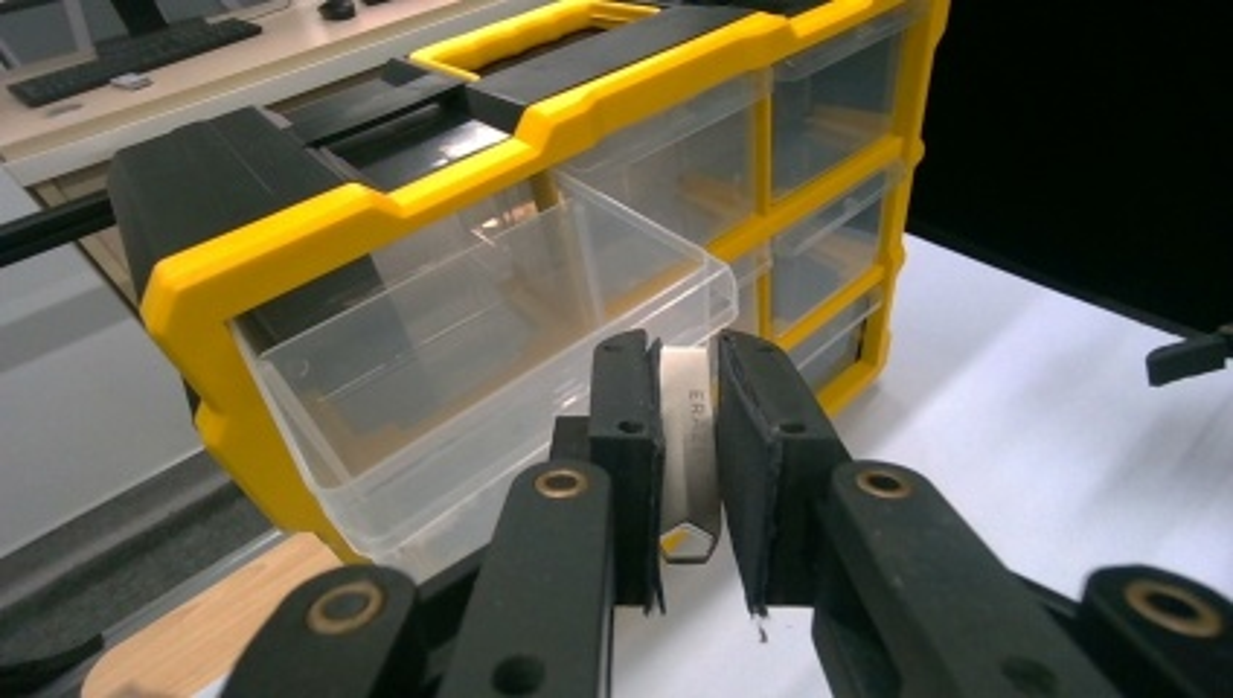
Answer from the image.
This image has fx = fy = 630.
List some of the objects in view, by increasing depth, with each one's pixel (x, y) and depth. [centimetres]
yellow black storage organizer: [379, 303]; 19.4 cm
clear plastic drawer: [411, 411]; 22.8 cm
clear plastic drawer: [687, 167]; 28.8 cm
clear plastic drawer: [833, 100]; 33.6 cm
clear plastic drawer: [830, 248]; 39.4 cm
light wooden board: [196, 644]; 45.1 cm
clear plastic drawer: [836, 347]; 47.2 cm
computer monitor: [1083, 149]; 94.8 cm
black computer keyboard: [175, 42]; 124.9 cm

